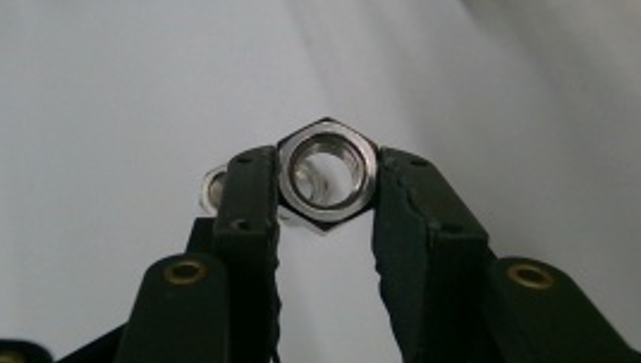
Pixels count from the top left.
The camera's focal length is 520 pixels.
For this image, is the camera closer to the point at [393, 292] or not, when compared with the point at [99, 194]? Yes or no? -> Yes
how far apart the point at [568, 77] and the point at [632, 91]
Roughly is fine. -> 2 cm
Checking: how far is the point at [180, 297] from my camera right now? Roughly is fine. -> 6 cm
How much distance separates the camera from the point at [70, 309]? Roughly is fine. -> 19 cm
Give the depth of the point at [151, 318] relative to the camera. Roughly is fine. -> 6 cm
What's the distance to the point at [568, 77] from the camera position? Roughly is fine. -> 20 cm
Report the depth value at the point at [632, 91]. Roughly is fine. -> 19 cm
